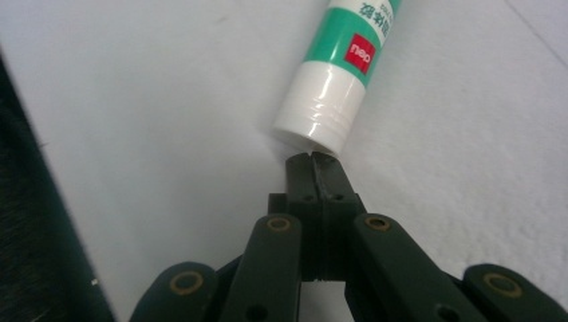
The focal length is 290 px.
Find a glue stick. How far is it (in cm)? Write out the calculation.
Location: (335, 74)
Edges: (306, 53), (369, 80)
Size in the image = sqrt((369 - 306)**2 + (80 - 53)**2) = 69 px
True size ~ 2.5 cm
Distance from the camera = focal length * true size / size in the image = 290 * 2.5 / 69 = 10.5 cm
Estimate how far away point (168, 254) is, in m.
0.12
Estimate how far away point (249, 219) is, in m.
0.11
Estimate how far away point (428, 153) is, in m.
0.11
